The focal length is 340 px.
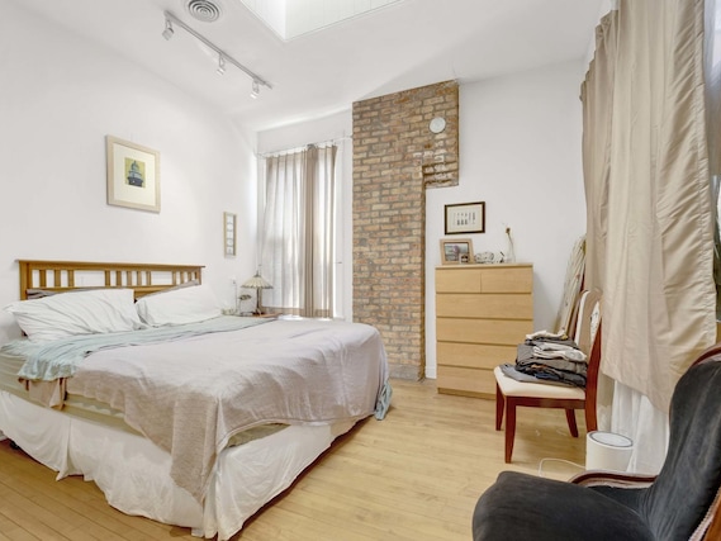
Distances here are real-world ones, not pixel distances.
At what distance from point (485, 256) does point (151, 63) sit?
3684 millimetres

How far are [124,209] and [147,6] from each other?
5.27ft

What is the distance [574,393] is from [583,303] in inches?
27.4

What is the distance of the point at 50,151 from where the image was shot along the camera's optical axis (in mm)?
2470

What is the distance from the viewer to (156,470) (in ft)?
4.72

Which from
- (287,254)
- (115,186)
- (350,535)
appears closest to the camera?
(350,535)

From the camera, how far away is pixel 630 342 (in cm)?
157

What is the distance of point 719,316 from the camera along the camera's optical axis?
126 centimetres

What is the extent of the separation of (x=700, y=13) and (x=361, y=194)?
2999mm

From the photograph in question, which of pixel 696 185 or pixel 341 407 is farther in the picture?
pixel 341 407

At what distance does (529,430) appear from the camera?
8.23 ft

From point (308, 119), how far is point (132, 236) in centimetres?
254

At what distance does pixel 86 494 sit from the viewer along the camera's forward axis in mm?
1638

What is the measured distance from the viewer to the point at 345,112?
4.19m

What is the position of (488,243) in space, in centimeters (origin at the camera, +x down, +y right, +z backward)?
(-27, 128, -355)

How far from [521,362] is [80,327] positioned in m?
2.93

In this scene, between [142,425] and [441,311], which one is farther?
[441,311]

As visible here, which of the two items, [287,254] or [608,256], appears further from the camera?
[287,254]

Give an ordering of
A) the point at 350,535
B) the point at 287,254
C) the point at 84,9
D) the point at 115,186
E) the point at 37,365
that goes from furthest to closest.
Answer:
the point at 287,254 > the point at 115,186 > the point at 84,9 > the point at 37,365 > the point at 350,535

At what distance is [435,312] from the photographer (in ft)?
11.8

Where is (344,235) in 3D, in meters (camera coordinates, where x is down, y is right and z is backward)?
(-0.44, -0.21, -4.21)

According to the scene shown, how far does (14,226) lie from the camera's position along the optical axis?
227 centimetres

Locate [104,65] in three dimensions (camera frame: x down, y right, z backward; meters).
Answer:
(-1.75, -2.19, -2.83)
